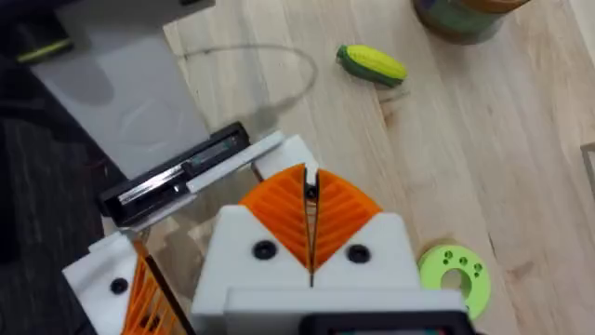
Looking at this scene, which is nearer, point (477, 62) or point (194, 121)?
point (194, 121)

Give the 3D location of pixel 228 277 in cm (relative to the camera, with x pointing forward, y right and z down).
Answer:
(12.6, -2.7, 4.3)

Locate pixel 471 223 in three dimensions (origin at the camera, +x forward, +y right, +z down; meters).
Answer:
(0.427, 0.214, 0.078)

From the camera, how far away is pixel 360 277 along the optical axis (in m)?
0.127

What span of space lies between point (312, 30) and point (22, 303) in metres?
1.241

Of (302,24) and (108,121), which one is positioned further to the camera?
(302,24)

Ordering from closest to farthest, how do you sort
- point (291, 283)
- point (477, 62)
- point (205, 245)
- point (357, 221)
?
point (291, 283) → point (357, 221) → point (205, 245) → point (477, 62)

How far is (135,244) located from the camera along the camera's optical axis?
0.711ft

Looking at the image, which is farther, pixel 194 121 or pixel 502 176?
pixel 502 176

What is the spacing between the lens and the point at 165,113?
188 millimetres

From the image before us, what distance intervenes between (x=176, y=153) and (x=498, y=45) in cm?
46.6

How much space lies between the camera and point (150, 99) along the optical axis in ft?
0.584

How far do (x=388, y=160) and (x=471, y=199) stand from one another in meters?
0.118

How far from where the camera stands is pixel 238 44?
436 mm

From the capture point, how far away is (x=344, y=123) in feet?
1.418

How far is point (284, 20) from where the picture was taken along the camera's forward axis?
17.59 inches

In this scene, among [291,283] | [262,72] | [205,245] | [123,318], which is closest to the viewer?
[291,283]

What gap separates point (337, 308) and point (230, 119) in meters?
0.345

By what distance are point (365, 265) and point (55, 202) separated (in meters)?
1.292

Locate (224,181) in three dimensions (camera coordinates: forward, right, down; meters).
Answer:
(0.407, -0.092, 0.024)

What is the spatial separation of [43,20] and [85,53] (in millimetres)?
20

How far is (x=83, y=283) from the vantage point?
202 millimetres

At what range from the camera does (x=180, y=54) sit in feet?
1.398
